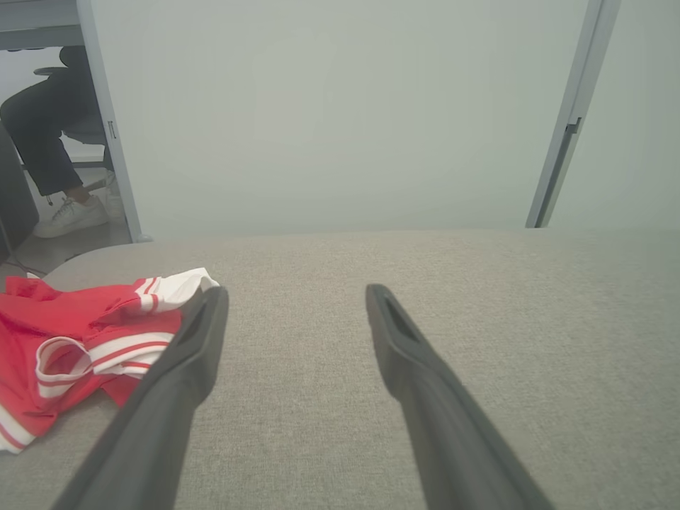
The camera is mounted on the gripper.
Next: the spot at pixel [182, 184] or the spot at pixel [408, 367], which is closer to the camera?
The spot at pixel [408, 367].
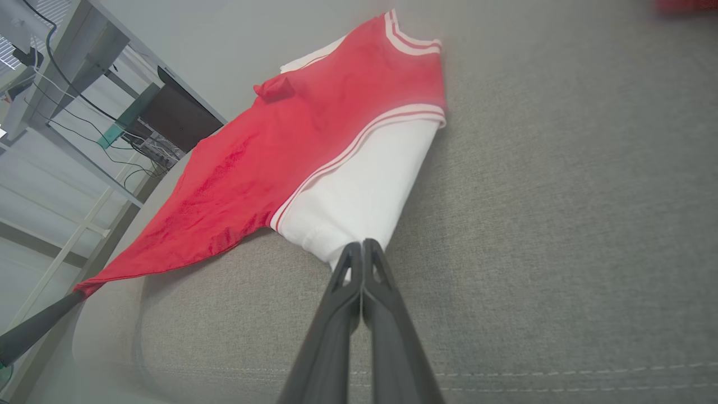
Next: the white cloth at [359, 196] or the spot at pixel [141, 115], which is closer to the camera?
The white cloth at [359, 196].
